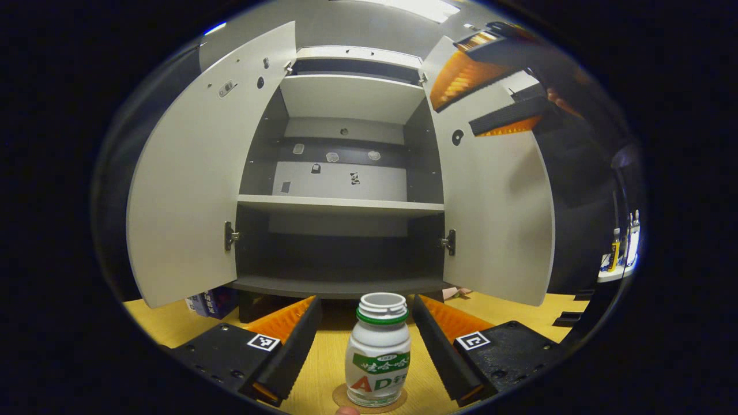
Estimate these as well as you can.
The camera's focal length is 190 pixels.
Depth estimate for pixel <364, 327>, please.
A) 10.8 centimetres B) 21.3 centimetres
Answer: A)
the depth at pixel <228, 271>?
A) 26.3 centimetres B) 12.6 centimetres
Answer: A)
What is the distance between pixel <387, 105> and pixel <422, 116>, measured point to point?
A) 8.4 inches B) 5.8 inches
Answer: B)
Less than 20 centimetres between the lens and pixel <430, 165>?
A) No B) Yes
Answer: A)
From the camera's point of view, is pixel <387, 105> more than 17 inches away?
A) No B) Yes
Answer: B)
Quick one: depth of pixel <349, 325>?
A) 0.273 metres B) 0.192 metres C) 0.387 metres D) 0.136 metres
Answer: C)
